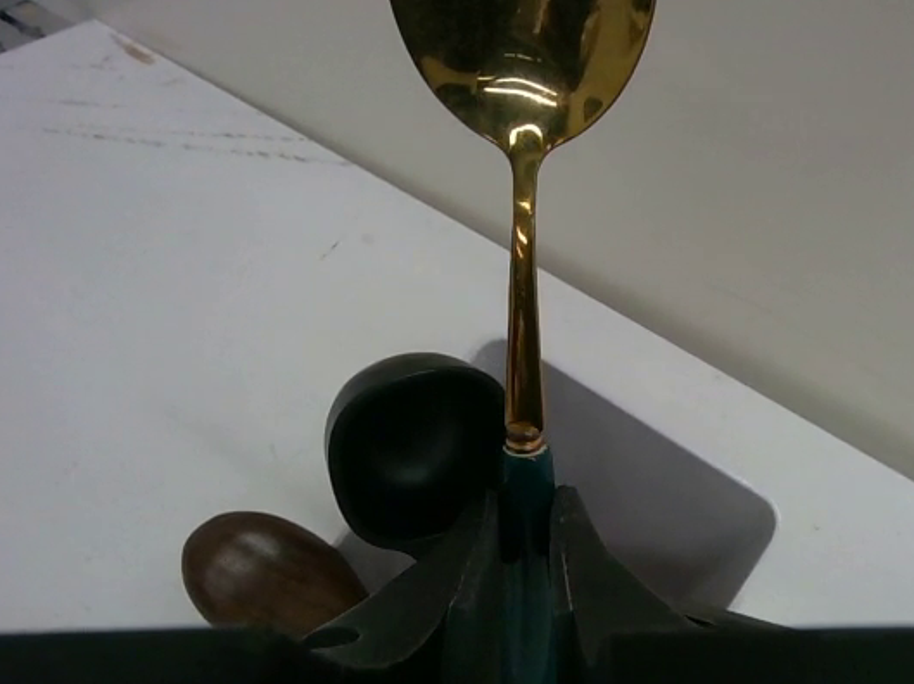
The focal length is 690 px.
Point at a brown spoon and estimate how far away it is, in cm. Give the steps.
Location: (266, 570)
Opposite edges: (182, 559), (365, 589)
Size in the image = √((365 - 182)² + (589 - 559)²) = 185 px
True size ≈ 4.6 cm
Depth = focal length × true size / size in the image = 690 × 4.6 / 185 = 17.2 cm
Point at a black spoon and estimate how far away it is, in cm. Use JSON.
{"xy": [415, 448], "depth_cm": 14.9}
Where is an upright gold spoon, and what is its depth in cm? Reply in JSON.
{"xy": [526, 50], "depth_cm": 10.7}
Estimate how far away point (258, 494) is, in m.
0.297
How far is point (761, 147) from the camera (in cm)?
27.9
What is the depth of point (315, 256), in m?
0.379
